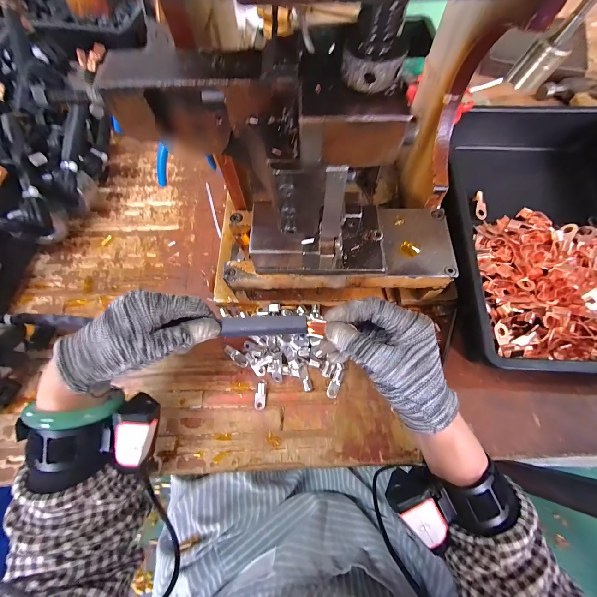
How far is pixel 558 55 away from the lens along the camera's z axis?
0.640 feet

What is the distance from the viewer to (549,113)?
1.449 feet

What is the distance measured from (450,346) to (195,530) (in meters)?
0.403

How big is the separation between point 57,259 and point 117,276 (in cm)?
9.8

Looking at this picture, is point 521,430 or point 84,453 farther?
point 521,430

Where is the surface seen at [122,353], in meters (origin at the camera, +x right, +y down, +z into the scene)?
(-0.140, 0.043, 0.221)

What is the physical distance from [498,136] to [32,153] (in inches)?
28.24

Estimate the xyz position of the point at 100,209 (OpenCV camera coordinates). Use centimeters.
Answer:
(-31.1, -14.0, 43.6)

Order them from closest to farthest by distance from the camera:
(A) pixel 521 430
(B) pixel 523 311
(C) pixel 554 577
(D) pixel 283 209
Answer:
(D) pixel 283 209, (C) pixel 554 577, (A) pixel 521 430, (B) pixel 523 311

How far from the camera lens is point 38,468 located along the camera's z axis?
0.228 metres

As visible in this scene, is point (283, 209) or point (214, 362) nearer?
point (283, 209)

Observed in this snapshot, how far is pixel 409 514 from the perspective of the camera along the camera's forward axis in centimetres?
22.8

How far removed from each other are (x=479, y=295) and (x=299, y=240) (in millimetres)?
196

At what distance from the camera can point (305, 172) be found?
0.160 metres

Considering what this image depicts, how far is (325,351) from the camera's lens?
10.02 inches

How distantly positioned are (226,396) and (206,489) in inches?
6.07

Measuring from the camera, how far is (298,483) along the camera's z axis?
0.449 metres

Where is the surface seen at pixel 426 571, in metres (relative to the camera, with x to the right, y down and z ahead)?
(0.164, 0.349, 0.355)

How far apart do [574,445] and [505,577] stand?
156mm

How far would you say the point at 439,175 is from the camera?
300 millimetres

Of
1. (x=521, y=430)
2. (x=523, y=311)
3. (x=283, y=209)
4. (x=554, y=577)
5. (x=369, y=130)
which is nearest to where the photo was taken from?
(x=369, y=130)

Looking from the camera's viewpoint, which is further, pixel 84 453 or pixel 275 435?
pixel 275 435

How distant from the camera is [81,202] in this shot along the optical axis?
0.397 m
